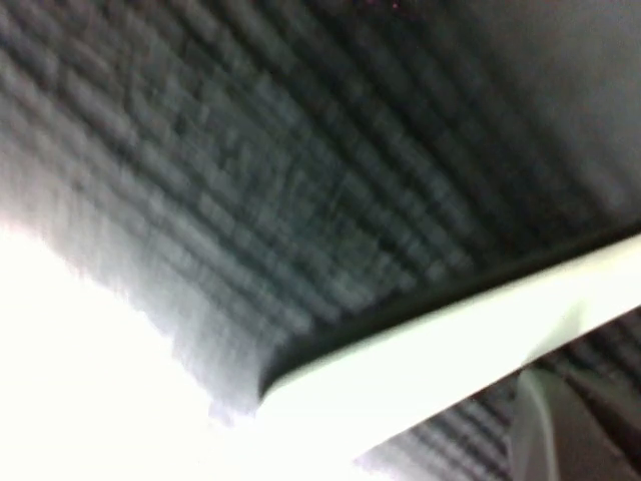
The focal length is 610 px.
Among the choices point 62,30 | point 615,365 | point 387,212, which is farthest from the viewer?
point 615,365

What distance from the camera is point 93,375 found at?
12.6 centimetres

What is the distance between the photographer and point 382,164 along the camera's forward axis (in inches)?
4.53

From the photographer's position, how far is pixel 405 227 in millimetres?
122

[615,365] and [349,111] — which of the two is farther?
[615,365]

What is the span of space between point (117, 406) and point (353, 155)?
73 millimetres

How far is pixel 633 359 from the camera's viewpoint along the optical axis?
143 mm

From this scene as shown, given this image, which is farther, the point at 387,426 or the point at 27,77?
the point at 387,426

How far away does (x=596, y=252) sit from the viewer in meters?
0.129

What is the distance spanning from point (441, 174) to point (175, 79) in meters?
0.052

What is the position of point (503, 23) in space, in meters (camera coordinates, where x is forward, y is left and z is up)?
(0.106, -0.032, 0.040)

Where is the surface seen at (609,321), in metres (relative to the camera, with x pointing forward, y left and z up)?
(0.137, -0.065, -0.015)

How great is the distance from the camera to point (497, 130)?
11.5 cm

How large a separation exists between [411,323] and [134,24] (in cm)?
7.8

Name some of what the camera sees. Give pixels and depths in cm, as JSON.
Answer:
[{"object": "pale handle", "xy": [442, 347], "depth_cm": 13.2}]

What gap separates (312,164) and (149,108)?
1.19 inches

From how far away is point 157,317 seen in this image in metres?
0.123

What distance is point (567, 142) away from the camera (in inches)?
4.65
